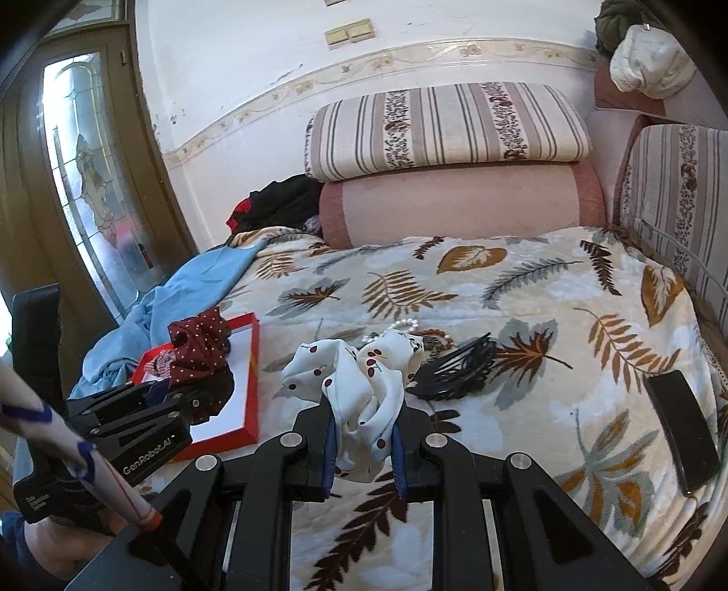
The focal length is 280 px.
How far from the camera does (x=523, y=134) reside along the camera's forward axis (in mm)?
451

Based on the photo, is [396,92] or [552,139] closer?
[552,139]

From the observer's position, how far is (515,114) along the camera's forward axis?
0.46 metres

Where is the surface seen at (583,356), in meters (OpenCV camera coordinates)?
(0.274, 0.052, 0.256)

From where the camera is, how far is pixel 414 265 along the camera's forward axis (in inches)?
21.39

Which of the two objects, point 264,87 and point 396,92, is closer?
point 396,92

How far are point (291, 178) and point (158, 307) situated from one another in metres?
0.64

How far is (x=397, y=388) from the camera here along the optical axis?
101 mm

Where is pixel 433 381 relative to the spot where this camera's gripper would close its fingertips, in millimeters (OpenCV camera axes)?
(83, 40, 173)

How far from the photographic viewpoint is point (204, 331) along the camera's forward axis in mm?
180

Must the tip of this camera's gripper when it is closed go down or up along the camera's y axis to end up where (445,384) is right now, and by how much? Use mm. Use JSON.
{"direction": "down", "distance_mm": 43}

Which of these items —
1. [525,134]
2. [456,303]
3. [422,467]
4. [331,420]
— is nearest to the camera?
[422,467]

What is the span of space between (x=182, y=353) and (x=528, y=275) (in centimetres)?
49.9

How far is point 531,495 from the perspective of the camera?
4.7cm

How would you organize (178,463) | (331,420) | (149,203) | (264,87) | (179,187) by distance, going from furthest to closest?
(179,187)
(149,203)
(264,87)
(178,463)
(331,420)

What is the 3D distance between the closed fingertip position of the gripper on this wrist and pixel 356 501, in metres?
0.15

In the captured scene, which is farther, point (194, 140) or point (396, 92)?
point (194, 140)

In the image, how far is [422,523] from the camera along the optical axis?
0.579 feet

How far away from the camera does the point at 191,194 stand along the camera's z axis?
1181mm

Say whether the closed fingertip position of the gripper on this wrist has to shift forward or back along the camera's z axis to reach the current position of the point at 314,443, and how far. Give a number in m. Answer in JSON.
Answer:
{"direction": "back", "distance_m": 0.052}

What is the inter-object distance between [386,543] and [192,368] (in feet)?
0.66

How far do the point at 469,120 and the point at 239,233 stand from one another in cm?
80.6

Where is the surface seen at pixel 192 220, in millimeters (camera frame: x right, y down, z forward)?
(-875, -492, 1219)

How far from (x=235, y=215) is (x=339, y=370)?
1.16 m

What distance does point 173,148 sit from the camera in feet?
3.34

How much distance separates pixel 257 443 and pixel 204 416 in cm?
13.7

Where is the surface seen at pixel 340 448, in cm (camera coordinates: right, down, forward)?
(-0.7, 5.1, 9.6)
